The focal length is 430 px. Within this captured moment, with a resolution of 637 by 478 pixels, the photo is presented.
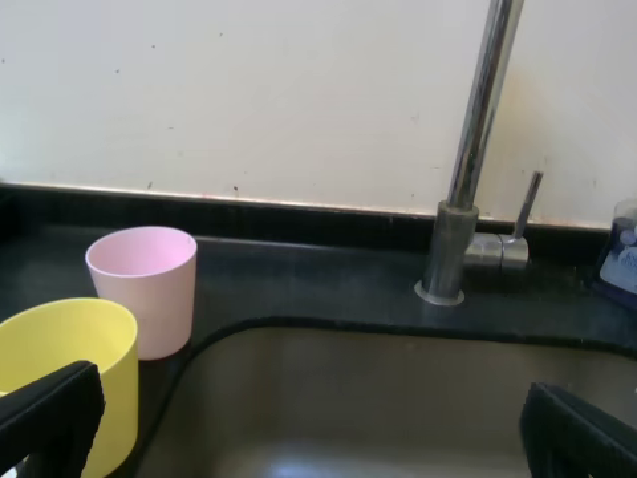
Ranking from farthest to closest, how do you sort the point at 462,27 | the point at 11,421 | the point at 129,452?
1. the point at 462,27
2. the point at 129,452
3. the point at 11,421

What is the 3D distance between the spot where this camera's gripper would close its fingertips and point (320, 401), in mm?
329

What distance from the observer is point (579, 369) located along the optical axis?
396 millimetres

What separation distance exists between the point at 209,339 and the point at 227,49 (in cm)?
30.9

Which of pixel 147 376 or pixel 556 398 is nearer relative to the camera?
pixel 556 398

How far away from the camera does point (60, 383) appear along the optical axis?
84 mm

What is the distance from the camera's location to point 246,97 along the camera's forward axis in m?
0.487

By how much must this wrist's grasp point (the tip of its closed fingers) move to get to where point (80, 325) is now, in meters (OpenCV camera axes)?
(-0.152, 0.025, 0.176)

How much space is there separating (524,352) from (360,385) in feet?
0.502

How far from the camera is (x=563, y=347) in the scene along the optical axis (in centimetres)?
39.1

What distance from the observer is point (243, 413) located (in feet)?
1.231

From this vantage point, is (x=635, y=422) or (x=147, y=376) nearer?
(x=147, y=376)

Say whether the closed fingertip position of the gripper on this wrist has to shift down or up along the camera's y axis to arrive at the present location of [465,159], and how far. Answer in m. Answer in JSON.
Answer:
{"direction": "up", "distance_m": 0.101}

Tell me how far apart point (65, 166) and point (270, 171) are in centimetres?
25.2

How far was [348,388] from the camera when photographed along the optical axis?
402mm

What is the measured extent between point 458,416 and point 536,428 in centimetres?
35.3

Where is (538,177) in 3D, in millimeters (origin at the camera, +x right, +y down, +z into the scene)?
(202, -57, 400)

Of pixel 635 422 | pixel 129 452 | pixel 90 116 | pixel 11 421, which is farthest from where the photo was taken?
pixel 90 116

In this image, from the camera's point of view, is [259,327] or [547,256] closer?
[259,327]

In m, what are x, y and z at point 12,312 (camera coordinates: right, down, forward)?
(-0.265, 0.064, 0.369)

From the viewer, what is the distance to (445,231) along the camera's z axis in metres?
0.407

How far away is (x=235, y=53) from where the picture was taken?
46.9 cm

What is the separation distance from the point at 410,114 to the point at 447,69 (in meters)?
0.059

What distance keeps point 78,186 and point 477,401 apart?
51.2 centimetres

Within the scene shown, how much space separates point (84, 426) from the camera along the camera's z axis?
9.0 cm

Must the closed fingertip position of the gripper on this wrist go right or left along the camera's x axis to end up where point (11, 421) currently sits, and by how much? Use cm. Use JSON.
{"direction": "left", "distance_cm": 5.0}

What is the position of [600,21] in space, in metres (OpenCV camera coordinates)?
(0.286, -0.220, 0.442)
